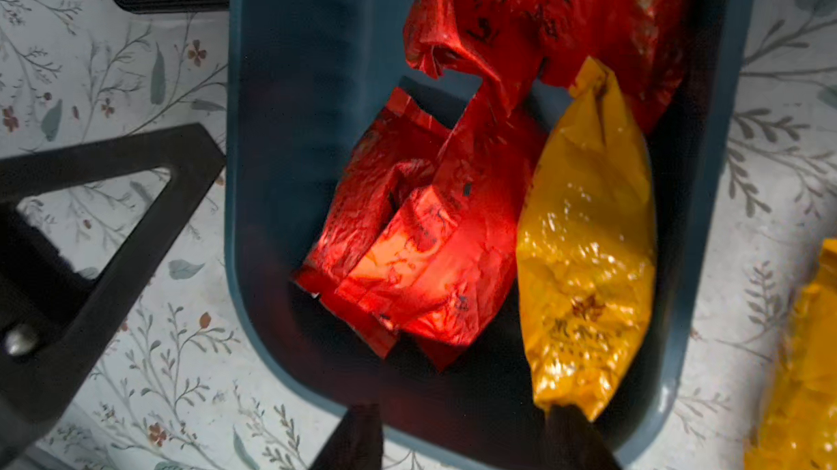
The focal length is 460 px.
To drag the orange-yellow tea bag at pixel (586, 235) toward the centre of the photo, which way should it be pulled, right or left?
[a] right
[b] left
b
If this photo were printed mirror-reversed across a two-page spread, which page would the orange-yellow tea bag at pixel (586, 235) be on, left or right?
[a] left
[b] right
a
